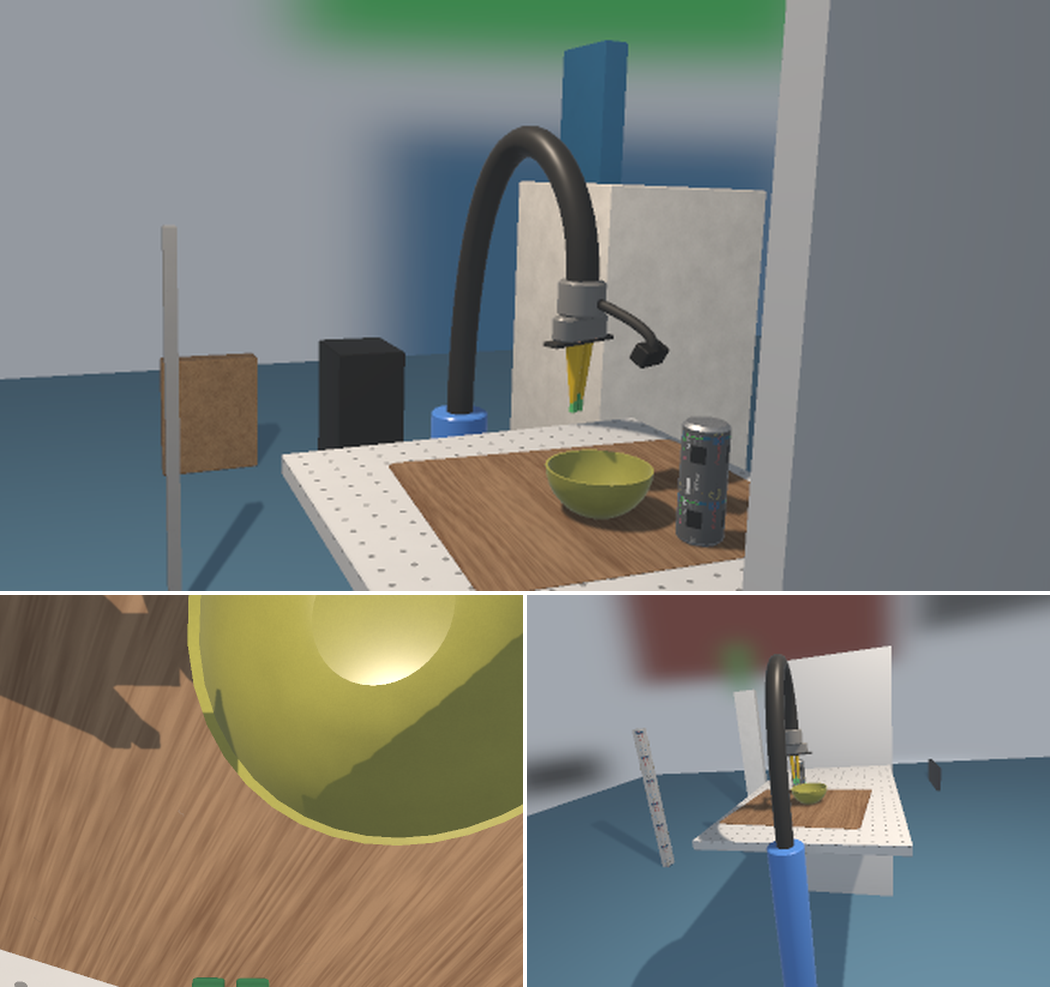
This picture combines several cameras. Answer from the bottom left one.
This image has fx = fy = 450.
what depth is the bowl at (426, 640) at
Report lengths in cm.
Looks like 17.0 centimetres.
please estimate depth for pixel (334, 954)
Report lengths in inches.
Estimated at 9.9 inches.
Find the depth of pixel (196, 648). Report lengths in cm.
Its depth is about 11.9 centimetres.
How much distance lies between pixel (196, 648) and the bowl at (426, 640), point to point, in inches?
Straight line: 3.7 inches.
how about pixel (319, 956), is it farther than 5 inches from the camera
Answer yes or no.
yes
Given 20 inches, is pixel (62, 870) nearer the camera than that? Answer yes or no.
yes
